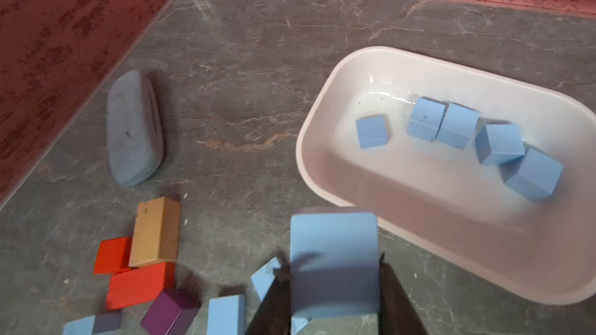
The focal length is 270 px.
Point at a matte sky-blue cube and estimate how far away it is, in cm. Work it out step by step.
Pixel: (426, 118)
Endpoints: (411, 114), (440, 124)
Size in the image = √((440 − 411)² + (124 − 114)²) = 31 px
True size ≈ 3.0 cm
Depth = focal length × true size ÷ size in the image = 270 × 3.0 ÷ 31 = 26.1 cm
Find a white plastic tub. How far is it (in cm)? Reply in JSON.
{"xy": [540, 249], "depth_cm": 23.4}
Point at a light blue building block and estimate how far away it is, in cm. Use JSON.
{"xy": [534, 176], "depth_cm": 23.8}
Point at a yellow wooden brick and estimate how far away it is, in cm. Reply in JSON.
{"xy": [158, 219], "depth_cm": 27.4}
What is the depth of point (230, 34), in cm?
43.0
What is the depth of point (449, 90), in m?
0.282
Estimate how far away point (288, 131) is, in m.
0.334
